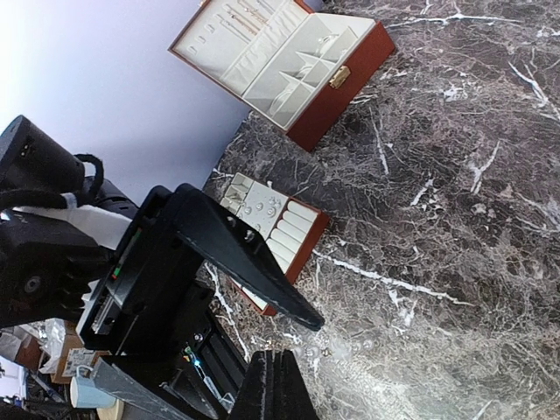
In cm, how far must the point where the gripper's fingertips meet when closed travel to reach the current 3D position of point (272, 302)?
3.0

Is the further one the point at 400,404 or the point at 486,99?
the point at 486,99

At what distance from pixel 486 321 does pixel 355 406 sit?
0.535 feet

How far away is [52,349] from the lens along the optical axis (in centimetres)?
59.9

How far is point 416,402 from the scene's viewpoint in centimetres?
23.2

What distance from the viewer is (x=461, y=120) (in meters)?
0.30

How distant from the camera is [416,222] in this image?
0.30 metres

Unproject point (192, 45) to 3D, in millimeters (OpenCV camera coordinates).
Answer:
(-145, -298, 475)

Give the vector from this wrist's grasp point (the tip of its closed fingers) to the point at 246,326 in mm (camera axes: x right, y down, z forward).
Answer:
(-38, 118, 324)

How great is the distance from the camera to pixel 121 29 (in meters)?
0.45

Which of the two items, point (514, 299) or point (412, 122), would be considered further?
point (412, 122)

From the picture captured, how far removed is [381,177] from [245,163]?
10.91 inches

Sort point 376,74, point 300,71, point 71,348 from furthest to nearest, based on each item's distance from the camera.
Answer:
point 71,348 → point 300,71 → point 376,74

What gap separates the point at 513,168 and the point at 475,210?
6.4 cm

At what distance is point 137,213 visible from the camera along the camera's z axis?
138 millimetres

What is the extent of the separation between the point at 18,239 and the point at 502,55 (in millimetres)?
477

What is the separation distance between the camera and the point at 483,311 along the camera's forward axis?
0.736ft

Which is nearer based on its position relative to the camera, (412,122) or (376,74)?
(412,122)

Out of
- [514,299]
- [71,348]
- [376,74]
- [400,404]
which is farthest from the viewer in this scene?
[71,348]

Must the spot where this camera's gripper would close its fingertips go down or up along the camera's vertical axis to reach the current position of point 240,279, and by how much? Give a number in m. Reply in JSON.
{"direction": "up", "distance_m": 0.023}

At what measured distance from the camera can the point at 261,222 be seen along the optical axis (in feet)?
1.43

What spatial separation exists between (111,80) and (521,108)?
651 mm

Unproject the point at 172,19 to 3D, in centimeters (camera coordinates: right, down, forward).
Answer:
(-19.6, -37.7, 48.9)

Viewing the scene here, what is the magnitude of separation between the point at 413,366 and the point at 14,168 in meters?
0.36

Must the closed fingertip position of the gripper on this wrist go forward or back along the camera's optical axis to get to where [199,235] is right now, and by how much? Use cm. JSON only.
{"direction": "forward", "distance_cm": 3.4}

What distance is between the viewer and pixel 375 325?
0.29 meters

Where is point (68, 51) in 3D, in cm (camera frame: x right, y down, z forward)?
(-37.3, -29.2, 40.9)
